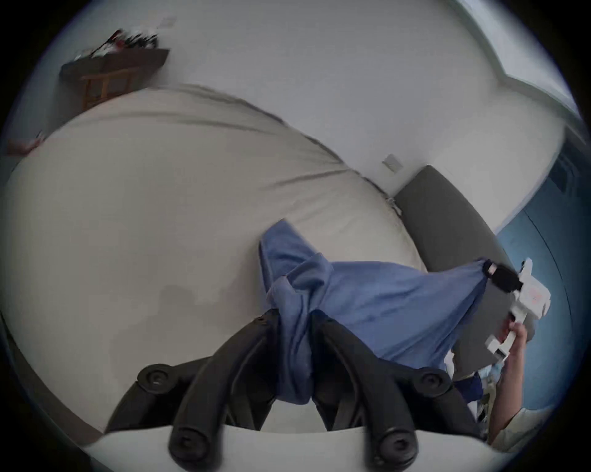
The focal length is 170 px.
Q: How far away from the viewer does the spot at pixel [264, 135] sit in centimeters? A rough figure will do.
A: Around 67 cm.
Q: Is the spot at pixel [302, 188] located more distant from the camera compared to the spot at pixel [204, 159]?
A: Yes.
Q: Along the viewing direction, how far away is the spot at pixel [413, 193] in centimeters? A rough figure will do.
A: Around 122 cm.
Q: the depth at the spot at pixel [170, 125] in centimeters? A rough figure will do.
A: Around 37 cm.
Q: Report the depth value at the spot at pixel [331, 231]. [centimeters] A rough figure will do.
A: Around 51 cm.
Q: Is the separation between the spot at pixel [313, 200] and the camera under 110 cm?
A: Yes.
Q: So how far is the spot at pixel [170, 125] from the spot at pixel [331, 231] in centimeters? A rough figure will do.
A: Around 59 cm.
